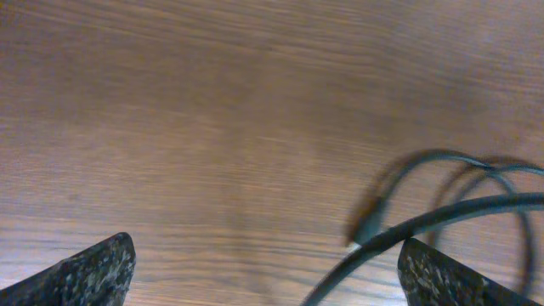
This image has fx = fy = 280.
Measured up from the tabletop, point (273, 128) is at 0.0 centimeters.
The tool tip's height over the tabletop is 10.4 centimeters.
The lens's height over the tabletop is 20.2 centimeters.
